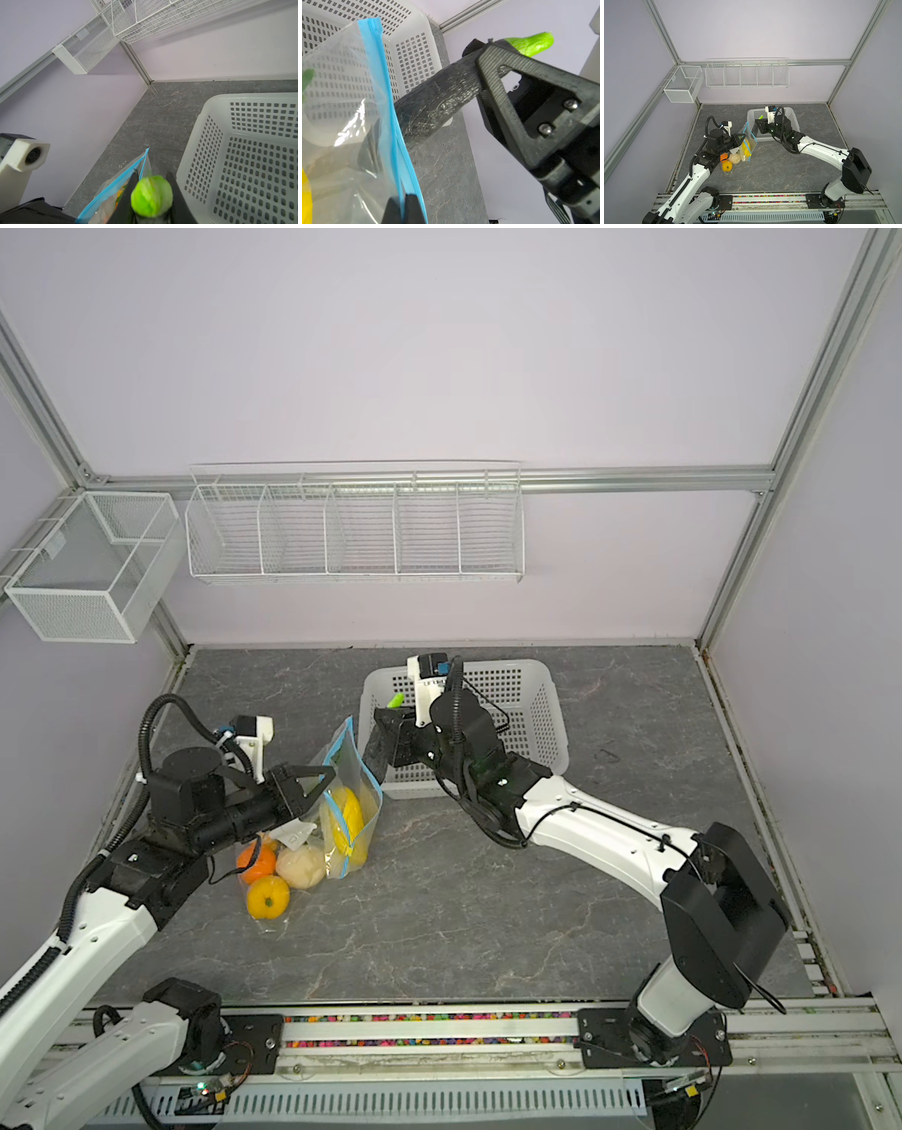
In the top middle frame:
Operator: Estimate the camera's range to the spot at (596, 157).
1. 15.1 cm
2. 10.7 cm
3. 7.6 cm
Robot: 1
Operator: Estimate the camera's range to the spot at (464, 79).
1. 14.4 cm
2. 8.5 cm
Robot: 1
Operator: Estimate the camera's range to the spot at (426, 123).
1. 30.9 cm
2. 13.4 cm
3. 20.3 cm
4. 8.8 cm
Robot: 2
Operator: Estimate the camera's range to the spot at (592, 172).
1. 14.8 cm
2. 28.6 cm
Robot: 1
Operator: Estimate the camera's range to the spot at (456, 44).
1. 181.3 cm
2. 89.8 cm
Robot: 2
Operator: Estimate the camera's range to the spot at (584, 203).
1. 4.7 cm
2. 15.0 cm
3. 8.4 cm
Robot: 2
